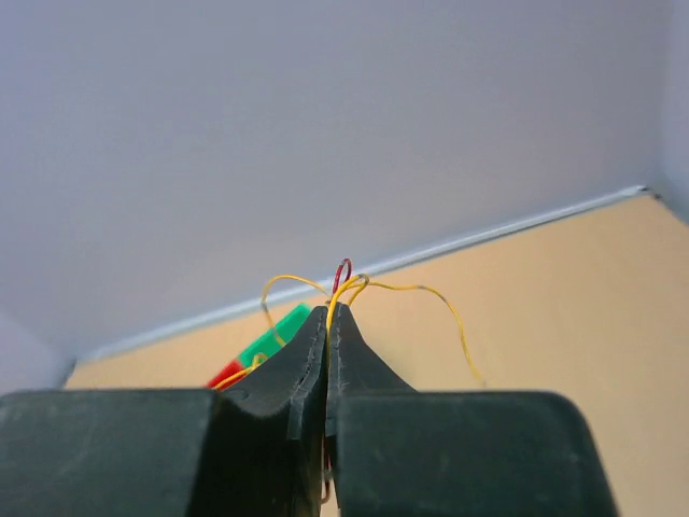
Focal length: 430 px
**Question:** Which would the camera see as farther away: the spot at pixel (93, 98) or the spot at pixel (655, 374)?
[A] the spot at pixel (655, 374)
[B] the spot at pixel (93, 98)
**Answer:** B

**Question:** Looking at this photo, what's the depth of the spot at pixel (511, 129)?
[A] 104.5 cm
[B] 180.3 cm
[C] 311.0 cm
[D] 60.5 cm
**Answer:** D

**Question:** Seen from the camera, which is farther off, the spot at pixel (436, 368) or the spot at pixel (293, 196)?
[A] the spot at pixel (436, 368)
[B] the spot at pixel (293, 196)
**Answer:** B

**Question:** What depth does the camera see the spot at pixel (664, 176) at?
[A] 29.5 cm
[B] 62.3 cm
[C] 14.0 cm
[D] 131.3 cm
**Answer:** B

